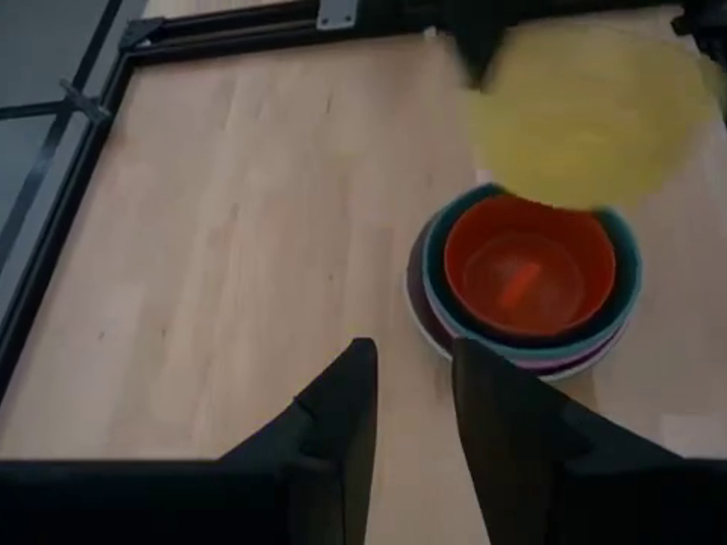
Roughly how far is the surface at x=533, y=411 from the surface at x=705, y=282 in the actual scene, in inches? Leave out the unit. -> 17.2
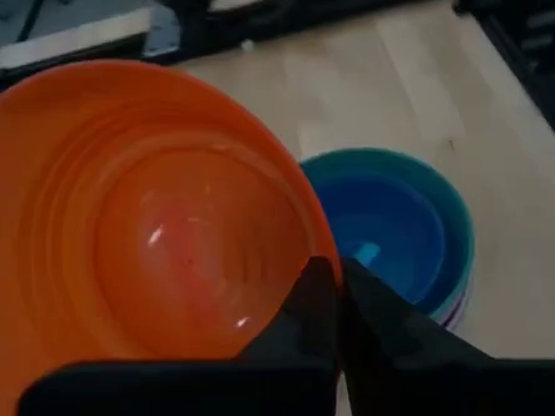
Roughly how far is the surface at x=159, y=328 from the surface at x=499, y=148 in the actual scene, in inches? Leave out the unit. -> 14.4
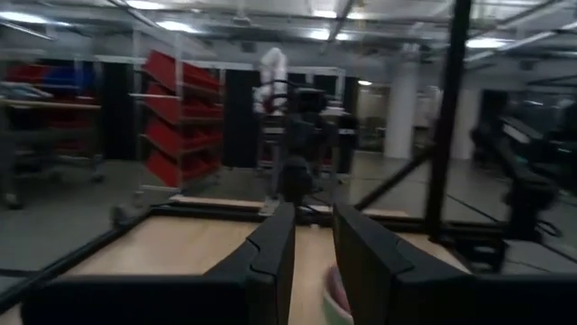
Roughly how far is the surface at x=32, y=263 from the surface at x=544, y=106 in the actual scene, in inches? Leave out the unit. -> 254.0
